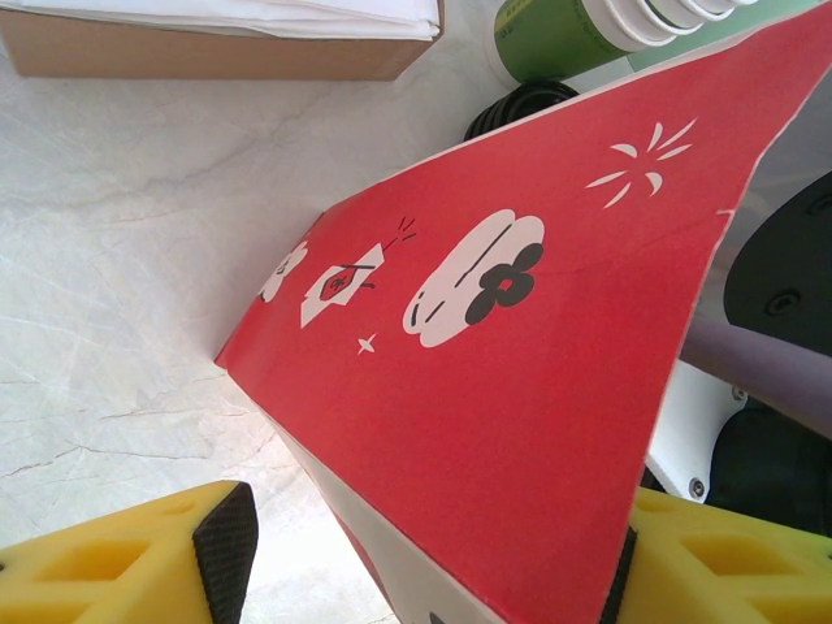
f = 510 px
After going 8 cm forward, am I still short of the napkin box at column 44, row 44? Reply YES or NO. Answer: YES
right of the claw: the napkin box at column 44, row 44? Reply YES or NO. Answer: NO
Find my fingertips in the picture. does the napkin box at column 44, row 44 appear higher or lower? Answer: higher
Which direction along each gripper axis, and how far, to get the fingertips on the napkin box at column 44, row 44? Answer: left by 15.4 cm, up by 8.1 cm, forward by 17.5 cm
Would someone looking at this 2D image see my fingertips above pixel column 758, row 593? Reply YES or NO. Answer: YES
